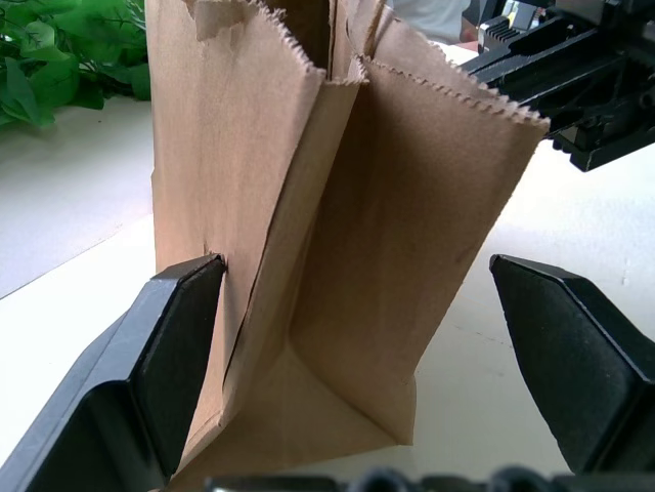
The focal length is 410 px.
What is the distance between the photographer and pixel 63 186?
26.2 cm

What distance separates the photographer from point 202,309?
0.081 m

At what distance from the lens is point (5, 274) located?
0.672ft

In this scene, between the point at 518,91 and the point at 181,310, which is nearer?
the point at 181,310

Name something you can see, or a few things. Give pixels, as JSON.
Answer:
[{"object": "bag", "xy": [338, 205]}]

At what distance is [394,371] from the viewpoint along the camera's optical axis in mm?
110

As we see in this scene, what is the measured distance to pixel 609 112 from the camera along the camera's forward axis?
11.3 centimetres

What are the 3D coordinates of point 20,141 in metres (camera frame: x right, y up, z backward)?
(-0.227, 0.081, -0.293)

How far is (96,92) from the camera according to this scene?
0.344 m

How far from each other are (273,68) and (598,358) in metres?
0.074

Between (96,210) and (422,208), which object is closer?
(422,208)

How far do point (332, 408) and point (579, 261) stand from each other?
8.31 inches

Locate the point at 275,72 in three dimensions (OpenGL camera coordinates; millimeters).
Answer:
(-9, 31, -69)

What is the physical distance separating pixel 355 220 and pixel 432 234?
0.058 feet

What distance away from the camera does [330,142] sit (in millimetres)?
71

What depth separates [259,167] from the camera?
0.078 meters

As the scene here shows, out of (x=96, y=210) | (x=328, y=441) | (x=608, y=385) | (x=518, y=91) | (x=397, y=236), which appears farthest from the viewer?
(x=96, y=210)

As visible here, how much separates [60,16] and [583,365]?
1.260 ft
